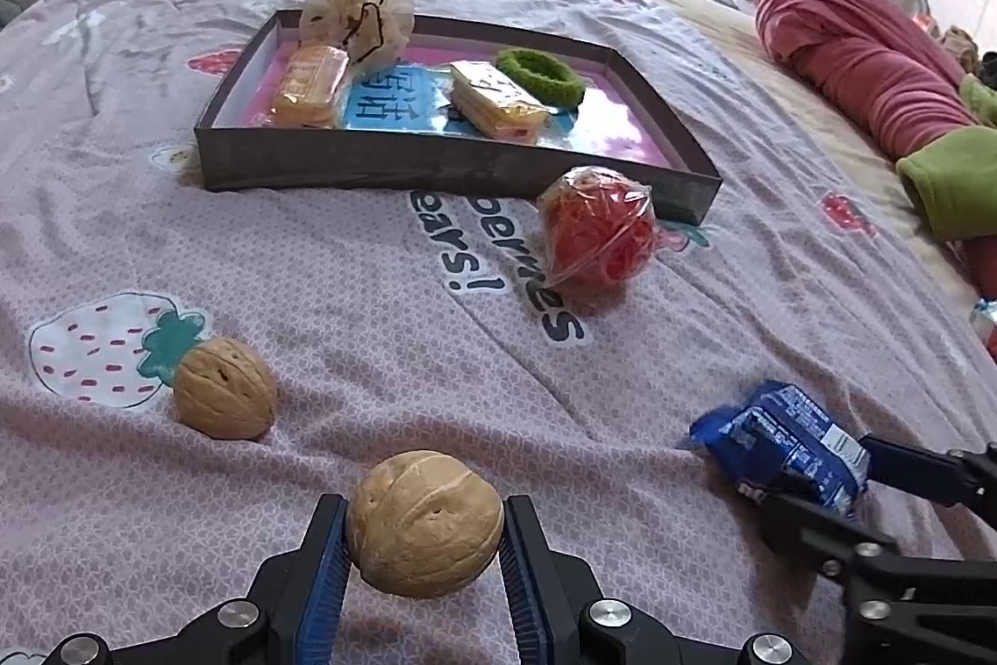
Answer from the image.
Q1. How wide do my fingers need to spread to hold the walnut located at x=421, y=519? No need to be exact.
A1. 3 cm

Q2. which of the walnut located at x=421, y=519 and the soft bedspread located at x=104, y=523 does the camera see from farther away
A2. the soft bedspread

